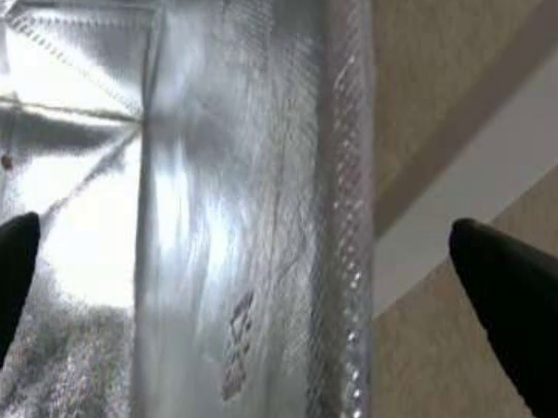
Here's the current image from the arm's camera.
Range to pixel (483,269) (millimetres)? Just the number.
115

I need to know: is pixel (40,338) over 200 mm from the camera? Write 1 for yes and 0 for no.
1

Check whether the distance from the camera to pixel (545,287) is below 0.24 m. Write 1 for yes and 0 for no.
1

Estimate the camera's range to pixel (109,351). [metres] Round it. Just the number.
0.31

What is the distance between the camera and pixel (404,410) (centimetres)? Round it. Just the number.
37

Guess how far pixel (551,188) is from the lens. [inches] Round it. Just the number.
20

